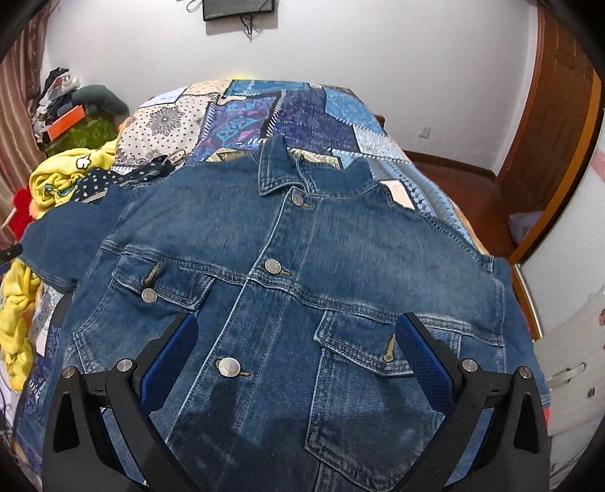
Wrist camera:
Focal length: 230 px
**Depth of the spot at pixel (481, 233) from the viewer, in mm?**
~1041 mm

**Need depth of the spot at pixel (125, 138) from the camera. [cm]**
~42.9 cm

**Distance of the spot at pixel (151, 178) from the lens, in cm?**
~38.8 cm

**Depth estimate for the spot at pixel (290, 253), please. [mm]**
~233 mm

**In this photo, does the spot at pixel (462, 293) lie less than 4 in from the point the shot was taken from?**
nope

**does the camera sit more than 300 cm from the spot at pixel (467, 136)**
nope

